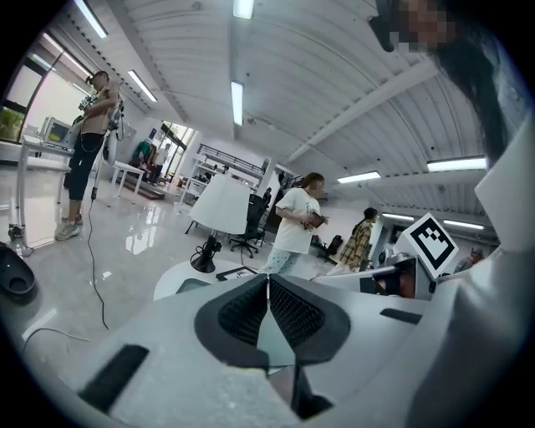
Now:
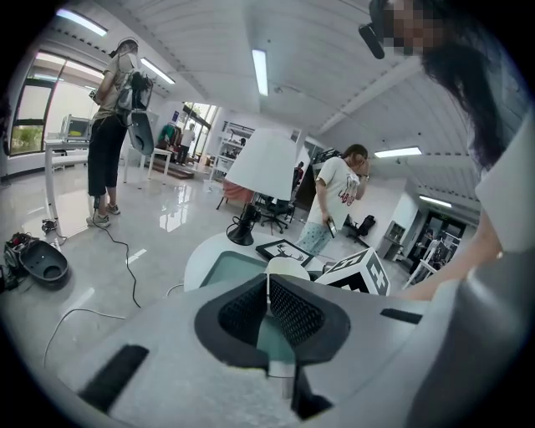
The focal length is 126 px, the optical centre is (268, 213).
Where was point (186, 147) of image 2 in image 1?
[160, 166]
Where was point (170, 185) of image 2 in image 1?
[139, 205]
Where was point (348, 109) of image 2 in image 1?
[313, 140]
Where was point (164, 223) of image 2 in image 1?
[130, 245]
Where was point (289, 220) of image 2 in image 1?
[260, 244]
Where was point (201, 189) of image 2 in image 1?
[171, 211]
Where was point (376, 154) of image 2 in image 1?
[339, 180]
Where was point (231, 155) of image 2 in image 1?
[204, 179]
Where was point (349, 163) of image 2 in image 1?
[310, 191]
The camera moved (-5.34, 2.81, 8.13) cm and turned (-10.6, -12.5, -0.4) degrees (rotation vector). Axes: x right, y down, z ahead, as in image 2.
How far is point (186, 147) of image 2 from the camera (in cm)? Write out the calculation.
Same point in image 1: (160, 166)
Lens distortion: too large to triangulate
Depth ~ 370.4 cm
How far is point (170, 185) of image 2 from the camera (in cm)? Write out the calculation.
Same point in image 1: (139, 205)
Lens distortion: too large to triangulate
Depth ~ 255.7 cm
